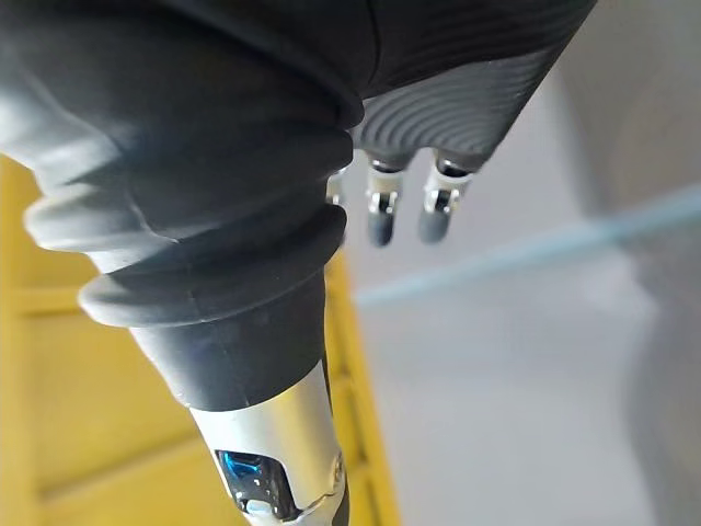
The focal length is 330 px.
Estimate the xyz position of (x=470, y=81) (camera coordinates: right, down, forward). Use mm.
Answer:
(29, -45, 76)

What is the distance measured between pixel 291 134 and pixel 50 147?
3.4cm

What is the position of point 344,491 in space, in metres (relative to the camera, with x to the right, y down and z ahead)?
(0.000, 0.063, 0.097)

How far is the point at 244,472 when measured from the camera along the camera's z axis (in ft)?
0.260

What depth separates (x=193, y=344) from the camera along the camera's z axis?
0.062 m

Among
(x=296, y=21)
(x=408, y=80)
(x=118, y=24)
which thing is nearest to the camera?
(x=118, y=24)

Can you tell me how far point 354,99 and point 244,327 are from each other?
0.167 feet

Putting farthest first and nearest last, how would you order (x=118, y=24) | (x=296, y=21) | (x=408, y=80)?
(x=408, y=80)
(x=296, y=21)
(x=118, y=24)

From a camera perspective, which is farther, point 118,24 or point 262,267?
point 262,267

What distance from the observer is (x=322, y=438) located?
8.7 centimetres

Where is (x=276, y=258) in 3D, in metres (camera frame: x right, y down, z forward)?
(-0.012, -0.004, 0.061)

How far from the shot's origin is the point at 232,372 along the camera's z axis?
67 mm

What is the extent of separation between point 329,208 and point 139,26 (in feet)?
0.148

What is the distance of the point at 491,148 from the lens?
0.352 ft

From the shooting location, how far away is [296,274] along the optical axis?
63 millimetres

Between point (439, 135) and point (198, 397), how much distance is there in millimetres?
92

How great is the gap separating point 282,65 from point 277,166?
0.051 ft

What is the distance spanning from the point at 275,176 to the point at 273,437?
0.059 metres

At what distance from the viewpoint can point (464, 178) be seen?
0.477 ft

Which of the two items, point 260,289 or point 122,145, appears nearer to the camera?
point 122,145

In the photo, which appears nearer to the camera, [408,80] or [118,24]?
[118,24]

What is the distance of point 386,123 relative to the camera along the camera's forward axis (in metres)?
0.093

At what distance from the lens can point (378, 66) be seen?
6.6cm
